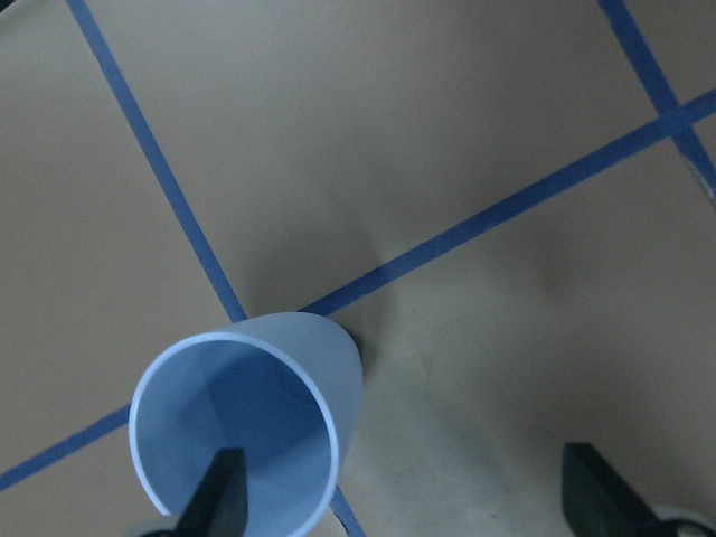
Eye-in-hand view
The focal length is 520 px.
Which of the spot at (12, 484) and the spot at (658, 275) is at the front, depth-wise?
the spot at (658, 275)
Please report the distance between the lens and the spot at (657, 275).
approx. 249 millimeters
Depth to the spot at (600, 111), please.
approx. 242 millimeters
Judge whether the spot at (370, 99) lies more than 100 millimeters away from the camera.
yes
